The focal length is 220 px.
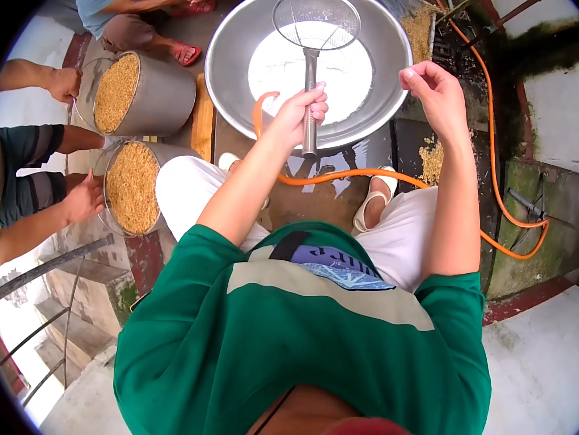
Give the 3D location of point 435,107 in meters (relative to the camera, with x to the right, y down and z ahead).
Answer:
(0.166, -0.130, 0.194)

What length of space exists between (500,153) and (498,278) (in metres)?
0.608

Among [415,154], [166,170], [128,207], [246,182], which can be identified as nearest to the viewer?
[246,182]

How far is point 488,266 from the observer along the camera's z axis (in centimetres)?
73.6

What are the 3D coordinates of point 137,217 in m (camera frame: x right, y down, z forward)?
(-0.463, -0.002, 0.559)

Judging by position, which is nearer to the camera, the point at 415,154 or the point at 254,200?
the point at 254,200

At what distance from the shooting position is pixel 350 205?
801 mm

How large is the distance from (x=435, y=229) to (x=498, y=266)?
921 mm

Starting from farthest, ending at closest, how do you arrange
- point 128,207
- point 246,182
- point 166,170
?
point 128,207
point 166,170
point 246,182

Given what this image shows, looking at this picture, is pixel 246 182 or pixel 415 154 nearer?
pixel 246 182

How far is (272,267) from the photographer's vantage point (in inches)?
10.05

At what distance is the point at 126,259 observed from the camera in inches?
27.84

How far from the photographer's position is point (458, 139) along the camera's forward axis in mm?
193

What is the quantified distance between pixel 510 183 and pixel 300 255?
99.8cm

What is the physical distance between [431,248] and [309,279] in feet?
0.650

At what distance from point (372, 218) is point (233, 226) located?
476mm

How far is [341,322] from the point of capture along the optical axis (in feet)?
0.657

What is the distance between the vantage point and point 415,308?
0.228 m

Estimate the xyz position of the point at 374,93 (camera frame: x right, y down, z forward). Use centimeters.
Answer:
(28.6, -43.4, 64.5)

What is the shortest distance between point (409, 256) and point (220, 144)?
75.4 centimetres

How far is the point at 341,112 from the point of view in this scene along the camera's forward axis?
0.714 m

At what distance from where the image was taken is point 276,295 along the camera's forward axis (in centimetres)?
21.5

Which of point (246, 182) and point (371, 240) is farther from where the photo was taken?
point (371, 240)
